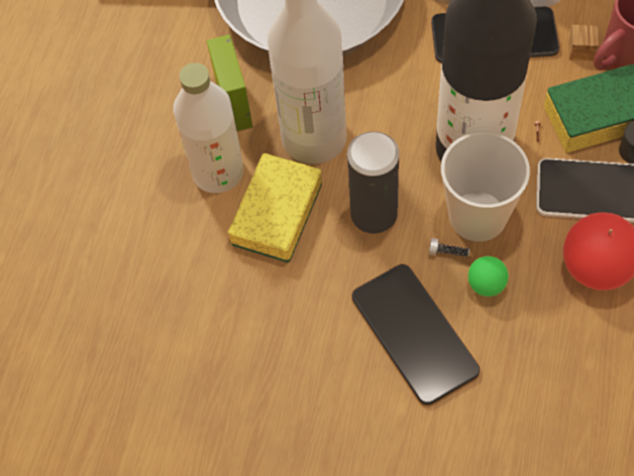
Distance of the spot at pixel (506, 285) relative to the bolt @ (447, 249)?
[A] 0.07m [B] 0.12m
A

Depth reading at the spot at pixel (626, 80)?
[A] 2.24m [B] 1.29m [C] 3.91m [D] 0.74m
B

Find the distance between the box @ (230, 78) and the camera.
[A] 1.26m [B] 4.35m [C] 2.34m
A

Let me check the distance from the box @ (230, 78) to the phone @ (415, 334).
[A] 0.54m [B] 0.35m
B

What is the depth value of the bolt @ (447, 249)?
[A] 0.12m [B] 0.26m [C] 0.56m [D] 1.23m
D

